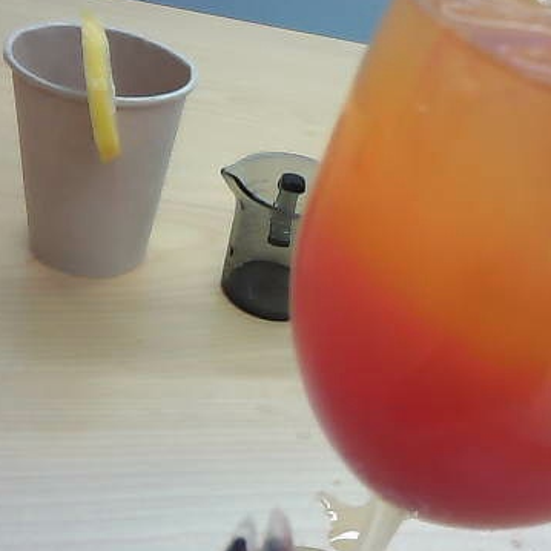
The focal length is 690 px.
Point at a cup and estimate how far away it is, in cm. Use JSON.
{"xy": [91, 209], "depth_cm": 29.4}
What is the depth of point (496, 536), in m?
0.266
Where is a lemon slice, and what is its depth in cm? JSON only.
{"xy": [98, 75], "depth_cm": 23.2}
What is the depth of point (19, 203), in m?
0.353
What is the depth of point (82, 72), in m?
0.318
